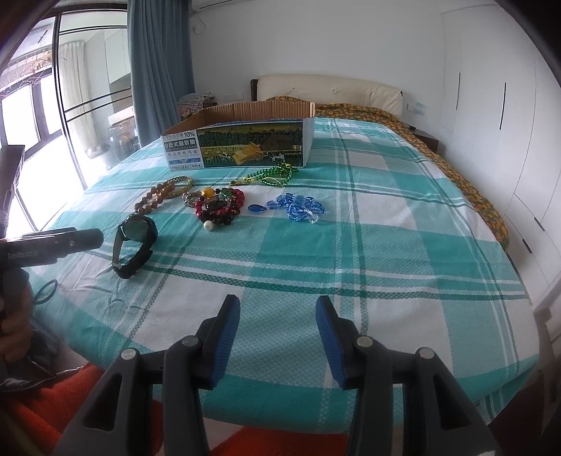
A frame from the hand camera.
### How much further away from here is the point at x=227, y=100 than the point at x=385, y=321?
roughly 207.5cm

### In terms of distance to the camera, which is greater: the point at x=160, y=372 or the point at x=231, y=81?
the point at x=231, y=81

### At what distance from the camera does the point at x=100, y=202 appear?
roughly 32.7cm

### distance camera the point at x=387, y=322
roughly 14.0cm

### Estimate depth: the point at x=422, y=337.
roughly 12.5cm

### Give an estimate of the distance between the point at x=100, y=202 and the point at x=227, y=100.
roughly 254.3cm

